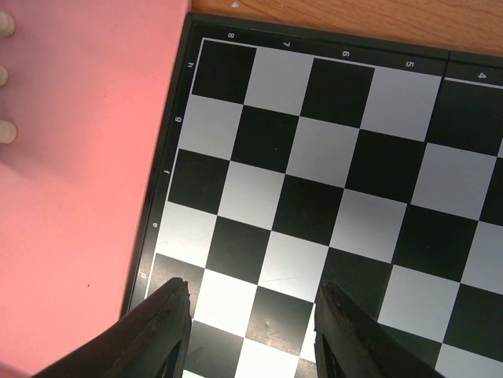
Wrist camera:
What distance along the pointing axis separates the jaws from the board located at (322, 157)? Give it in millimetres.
Close to 83 mm.
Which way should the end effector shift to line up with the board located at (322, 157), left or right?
Pretty sure it's right.
